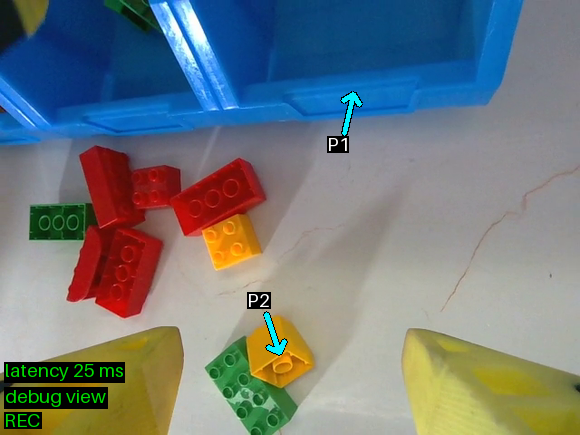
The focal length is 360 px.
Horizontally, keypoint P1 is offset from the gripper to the right.
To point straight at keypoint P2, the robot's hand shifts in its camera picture down.
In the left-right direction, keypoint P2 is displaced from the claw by 0.8 cm left.
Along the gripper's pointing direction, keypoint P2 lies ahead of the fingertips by 9.5 cm.
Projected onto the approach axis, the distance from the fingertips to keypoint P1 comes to 14.0 cm.
